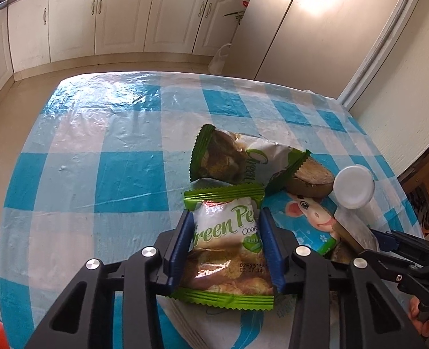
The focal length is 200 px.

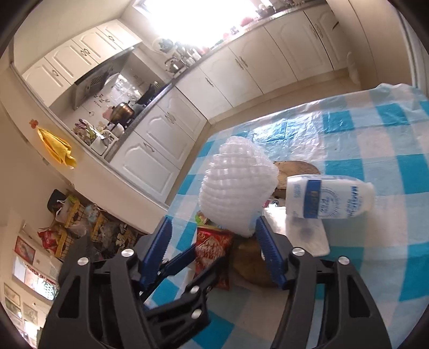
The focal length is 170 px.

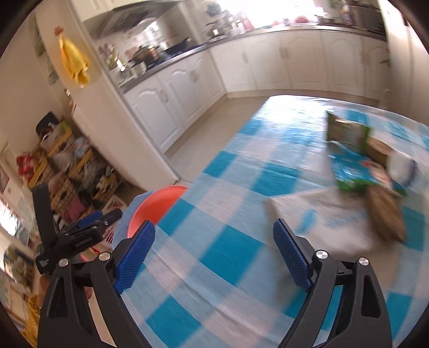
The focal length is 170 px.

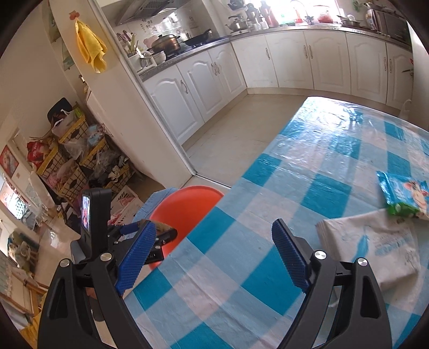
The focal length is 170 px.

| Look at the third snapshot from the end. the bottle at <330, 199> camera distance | 0.12 m |
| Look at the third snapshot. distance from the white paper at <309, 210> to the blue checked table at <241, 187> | 0.10 m |
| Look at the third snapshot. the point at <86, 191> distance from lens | 1.04 m |
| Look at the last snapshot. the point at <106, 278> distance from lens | 0.05 m |
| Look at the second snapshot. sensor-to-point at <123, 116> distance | 1.43 m |
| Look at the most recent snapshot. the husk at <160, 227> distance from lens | 0.25 m |
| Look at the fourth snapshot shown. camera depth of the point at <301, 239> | 0.08 m |
